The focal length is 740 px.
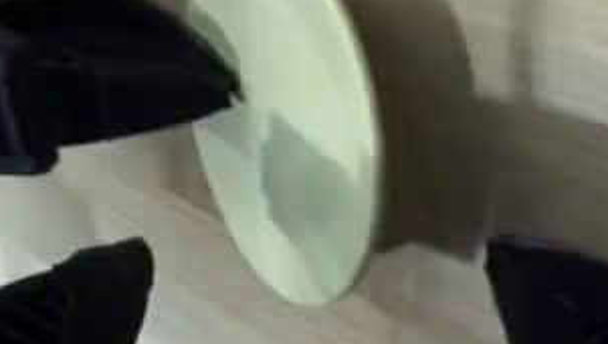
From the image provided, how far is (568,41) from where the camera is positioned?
0.604ft

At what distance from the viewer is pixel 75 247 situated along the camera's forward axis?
37.3cm

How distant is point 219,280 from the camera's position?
31.0 cm

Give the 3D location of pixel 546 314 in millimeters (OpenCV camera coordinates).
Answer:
(55, 32, 165)

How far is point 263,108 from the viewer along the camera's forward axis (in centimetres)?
23.0

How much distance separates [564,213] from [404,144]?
0.168 ft

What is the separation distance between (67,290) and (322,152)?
3.01 inches

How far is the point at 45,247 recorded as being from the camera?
393 mm

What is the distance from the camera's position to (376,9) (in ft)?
0.70

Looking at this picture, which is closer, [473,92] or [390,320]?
[473,92]

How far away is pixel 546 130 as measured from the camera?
7.70 inches

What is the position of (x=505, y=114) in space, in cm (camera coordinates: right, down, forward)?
(5.5, -1.6, 20.2)

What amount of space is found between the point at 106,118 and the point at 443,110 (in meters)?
0.10

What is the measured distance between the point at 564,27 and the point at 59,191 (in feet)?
0.85

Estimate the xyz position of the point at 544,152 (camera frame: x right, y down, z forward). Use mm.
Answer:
(65, -5, 198)

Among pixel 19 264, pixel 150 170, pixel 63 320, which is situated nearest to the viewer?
pixel 63 320

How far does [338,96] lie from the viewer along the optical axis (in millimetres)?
189

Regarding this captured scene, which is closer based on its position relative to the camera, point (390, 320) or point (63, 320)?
point (63, 320)

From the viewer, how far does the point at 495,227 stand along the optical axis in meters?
0.22

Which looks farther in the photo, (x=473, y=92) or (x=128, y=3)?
(x=128, y=3)

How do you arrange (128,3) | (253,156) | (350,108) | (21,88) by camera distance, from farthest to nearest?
(128,3), (253,156), (21,88), (350,108)

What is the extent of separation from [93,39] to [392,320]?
0.14 m
